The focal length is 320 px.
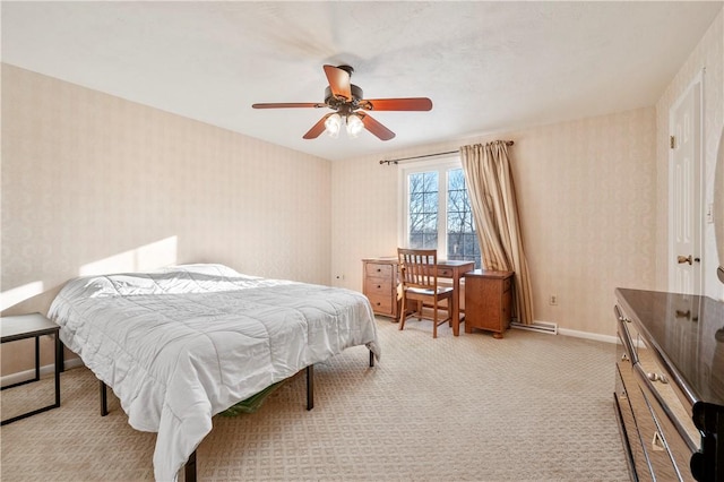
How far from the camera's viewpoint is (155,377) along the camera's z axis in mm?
1416

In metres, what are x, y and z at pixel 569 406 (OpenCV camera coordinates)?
(1.35, 1.08, 2.08)

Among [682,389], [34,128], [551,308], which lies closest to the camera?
[682,389]

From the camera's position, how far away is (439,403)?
2137mm

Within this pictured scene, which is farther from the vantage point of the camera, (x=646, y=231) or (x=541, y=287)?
(x=541, y=287)

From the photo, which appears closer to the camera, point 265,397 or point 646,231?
point 265,397

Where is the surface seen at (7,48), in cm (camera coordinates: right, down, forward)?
(-241, -131, 218)

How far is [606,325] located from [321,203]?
4.01 meters

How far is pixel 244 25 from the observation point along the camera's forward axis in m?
1.92

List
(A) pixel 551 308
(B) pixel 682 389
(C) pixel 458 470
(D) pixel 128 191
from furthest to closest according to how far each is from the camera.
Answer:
1. (A) pixel 551 308
2. (D) pixel 128 191
3. (C) pixel 458 470
4. (B) pixel 682 389

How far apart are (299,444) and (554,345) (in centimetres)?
272

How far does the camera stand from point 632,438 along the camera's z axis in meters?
1.35

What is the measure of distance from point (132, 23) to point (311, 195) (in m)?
3.20

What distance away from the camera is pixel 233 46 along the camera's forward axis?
84.1 inches

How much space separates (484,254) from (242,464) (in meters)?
3.28

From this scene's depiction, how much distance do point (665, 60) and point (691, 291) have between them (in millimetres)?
1637

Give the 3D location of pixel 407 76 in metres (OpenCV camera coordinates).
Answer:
(0.36, -1.28, 2.50)

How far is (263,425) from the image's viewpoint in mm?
1889

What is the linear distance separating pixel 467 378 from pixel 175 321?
2090mm

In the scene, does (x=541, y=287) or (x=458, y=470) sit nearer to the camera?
(x=458, y=470)

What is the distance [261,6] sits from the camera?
176cm

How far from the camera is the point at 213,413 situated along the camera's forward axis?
4.80 ft

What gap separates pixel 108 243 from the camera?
2.89 m
